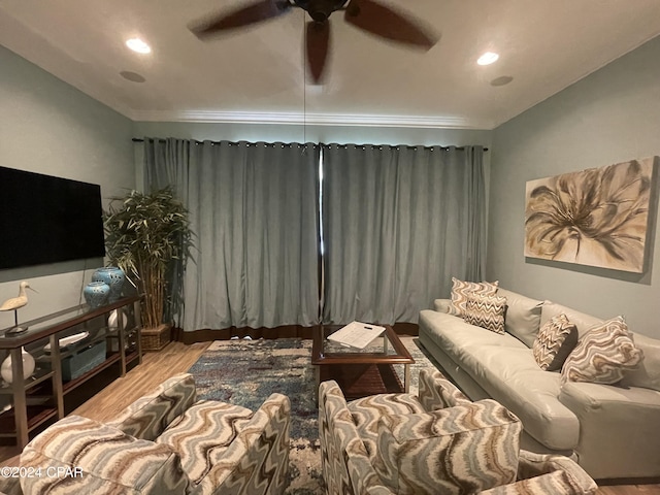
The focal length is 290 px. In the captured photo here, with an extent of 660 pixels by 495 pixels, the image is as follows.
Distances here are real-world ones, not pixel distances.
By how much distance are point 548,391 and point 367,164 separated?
8.78 ft

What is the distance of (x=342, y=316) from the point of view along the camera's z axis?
11.8ft

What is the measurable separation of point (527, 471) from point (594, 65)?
9.30ft

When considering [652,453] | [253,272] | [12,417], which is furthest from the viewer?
[253,272]

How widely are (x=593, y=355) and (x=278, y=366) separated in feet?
7.82

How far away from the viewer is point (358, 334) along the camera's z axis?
254 cm

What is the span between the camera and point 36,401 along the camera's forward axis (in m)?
2.04

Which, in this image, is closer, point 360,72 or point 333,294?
point 360,72

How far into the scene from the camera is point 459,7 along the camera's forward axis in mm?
1707

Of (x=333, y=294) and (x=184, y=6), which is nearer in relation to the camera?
(x=184, y=6)

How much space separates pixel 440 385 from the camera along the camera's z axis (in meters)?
1.46

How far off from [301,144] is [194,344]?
267cm

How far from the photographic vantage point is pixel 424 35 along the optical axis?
71.0 inches

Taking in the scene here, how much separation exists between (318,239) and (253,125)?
1559mm

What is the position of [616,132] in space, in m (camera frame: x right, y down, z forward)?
(2.07, -0.83, 2.09)

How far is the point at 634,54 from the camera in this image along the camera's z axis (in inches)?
77.6

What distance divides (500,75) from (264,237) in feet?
9.15

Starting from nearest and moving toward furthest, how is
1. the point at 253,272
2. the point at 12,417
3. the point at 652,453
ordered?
1. the point at 652,453
2. the point at 12,417
3. the point at 253,272

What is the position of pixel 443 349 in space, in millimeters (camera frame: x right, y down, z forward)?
(1041, 928, 2641)

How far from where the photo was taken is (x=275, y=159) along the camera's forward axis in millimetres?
3381

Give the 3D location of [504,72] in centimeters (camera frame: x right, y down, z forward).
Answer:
(146, -146, 241)

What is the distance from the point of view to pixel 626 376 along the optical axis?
165cm

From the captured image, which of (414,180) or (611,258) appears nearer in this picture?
(611,258)
